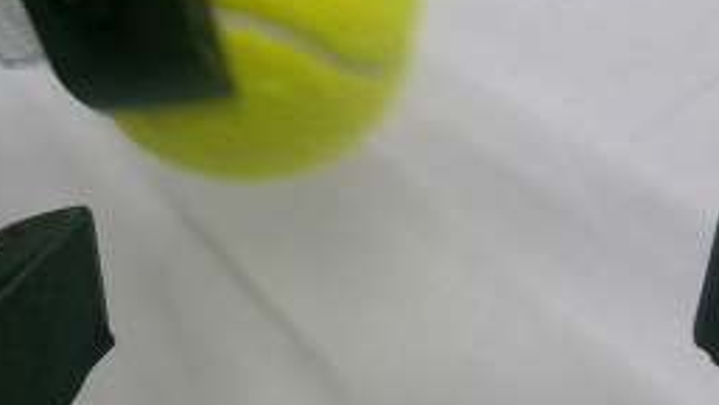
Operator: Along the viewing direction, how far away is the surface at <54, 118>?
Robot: 22.9 cm
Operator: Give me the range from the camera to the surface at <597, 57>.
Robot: 27.7 cm
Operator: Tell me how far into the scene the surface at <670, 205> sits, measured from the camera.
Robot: 20.3 cm
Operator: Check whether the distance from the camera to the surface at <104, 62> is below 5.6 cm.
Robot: no
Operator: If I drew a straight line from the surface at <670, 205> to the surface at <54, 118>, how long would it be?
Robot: 22.3 cm
